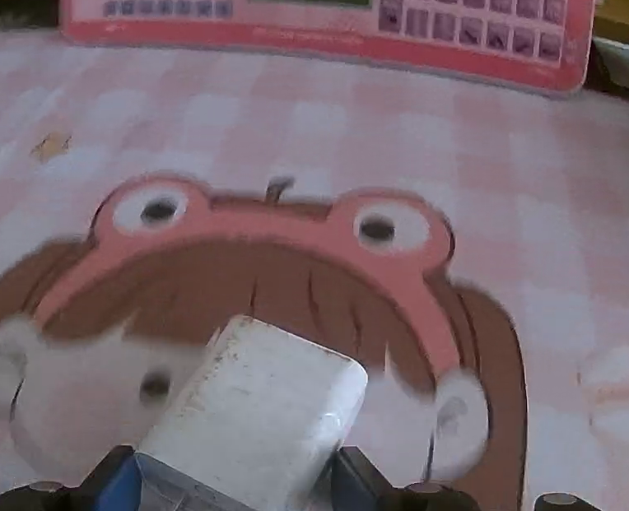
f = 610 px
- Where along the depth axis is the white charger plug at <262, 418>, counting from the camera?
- 0.131 m
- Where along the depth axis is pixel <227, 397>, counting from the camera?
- 0.134 m
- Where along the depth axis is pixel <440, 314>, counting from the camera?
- 0.208 m
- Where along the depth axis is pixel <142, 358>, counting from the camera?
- 0.192 m
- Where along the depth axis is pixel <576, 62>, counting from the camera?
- 0.309 m
